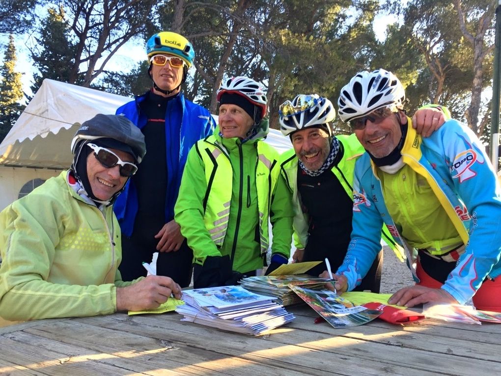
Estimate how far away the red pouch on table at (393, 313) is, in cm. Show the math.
Edge pixels: (363, 304), (423, 319)
Actual size ≈ 26.3 cm
Size in pixels = sqrt((423 - 363)^2 + (319 - 304)^2) = 62 px
Focal length ≈ 420 px
Depth = focal length * actual size / size in pixels = 420 * 26.3 / 62 = 178.2 cm
